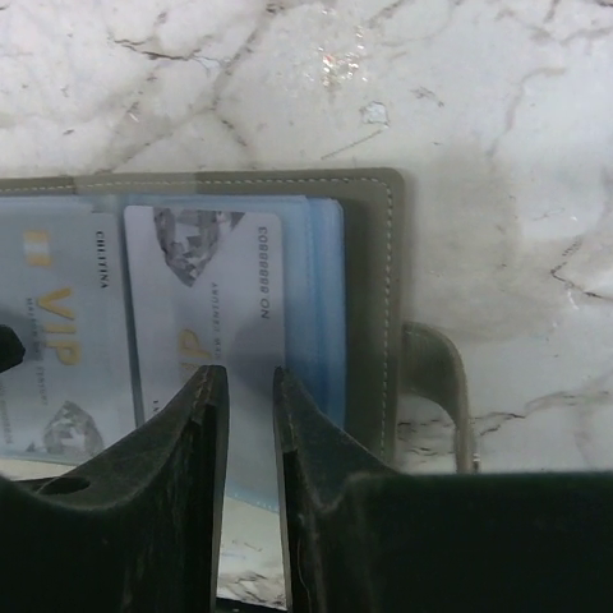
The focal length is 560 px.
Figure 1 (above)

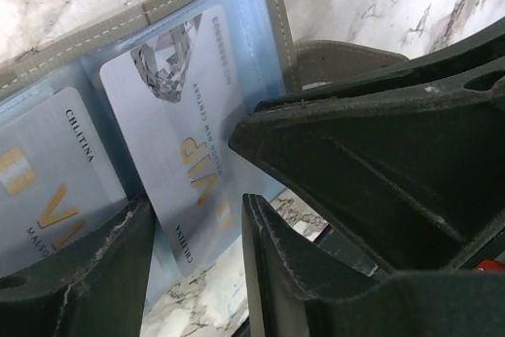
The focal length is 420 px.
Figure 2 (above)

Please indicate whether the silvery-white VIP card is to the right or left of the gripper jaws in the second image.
Left
